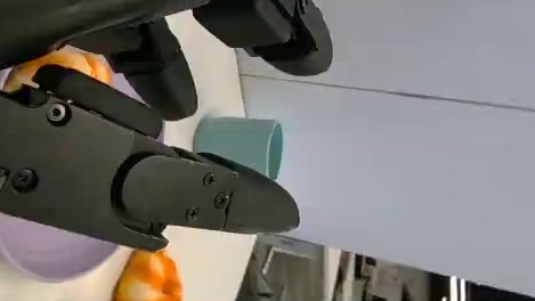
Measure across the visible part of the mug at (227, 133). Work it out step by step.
Physical size ≈ 11.4 cm
Edges: (198, 123), (281, 152)
Size in pixels = √((281 - 198)² + (152 - 123)²) = 88 px
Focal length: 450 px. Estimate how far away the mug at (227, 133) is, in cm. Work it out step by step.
Depth = focal length · physical size / size in pixels = 450 · 11.4 / 88 = 58.3 cm
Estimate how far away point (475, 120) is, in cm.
56.9
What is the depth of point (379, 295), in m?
5.859
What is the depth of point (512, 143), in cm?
56.6
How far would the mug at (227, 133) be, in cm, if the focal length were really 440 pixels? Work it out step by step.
Depth = focal length · physical size / size in pixels = 440 · 11.4 / 88 = 57.0 cm
